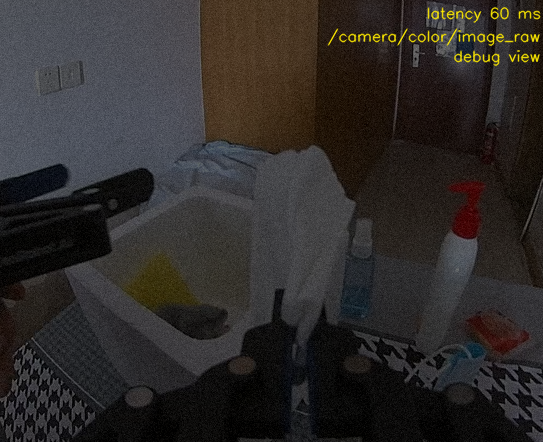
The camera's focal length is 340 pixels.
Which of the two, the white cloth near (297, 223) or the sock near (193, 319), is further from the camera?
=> The sock
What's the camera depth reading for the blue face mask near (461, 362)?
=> 22.0 cm
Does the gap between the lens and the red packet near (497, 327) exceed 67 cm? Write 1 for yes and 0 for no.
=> 0
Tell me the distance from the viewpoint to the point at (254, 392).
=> 7.6 cm
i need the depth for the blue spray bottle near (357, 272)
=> 36.7 cm
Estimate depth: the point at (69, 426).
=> 25.2 cm
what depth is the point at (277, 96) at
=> 136.9 cm
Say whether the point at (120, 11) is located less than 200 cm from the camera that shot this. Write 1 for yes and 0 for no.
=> 1
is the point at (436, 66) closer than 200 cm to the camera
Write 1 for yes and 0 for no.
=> 0
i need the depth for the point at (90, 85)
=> 98.6 cm
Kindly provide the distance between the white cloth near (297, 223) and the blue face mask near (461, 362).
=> 20.5 cm
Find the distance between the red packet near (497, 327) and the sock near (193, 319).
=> 34.6 cm
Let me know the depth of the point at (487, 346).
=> 31.2 cm
